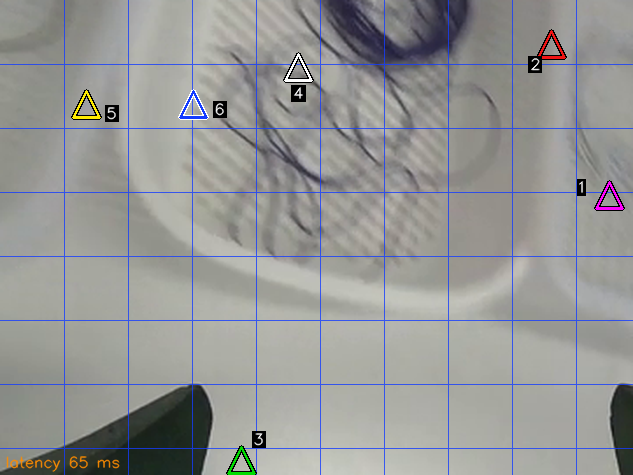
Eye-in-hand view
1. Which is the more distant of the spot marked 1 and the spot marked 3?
The spot marked 1.
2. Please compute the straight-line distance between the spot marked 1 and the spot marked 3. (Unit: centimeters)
35 cm.
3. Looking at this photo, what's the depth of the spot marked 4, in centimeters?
48 cm.
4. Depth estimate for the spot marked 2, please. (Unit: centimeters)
43 cm.
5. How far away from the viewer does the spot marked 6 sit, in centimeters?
45 cm.
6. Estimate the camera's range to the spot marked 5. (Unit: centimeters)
43 cm.
